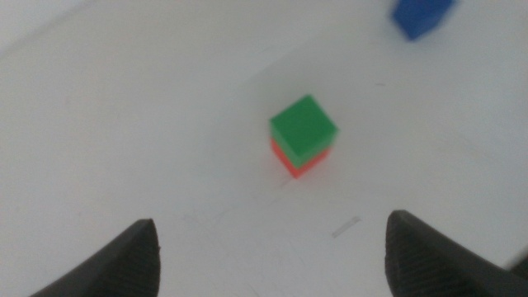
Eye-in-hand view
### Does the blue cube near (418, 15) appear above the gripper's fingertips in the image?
Yes.

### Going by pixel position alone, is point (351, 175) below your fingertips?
No.

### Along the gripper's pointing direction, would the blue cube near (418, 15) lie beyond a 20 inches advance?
no

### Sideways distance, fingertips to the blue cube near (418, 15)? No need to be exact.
For the blue cube near (418, 15): 19 centimeters to the right.

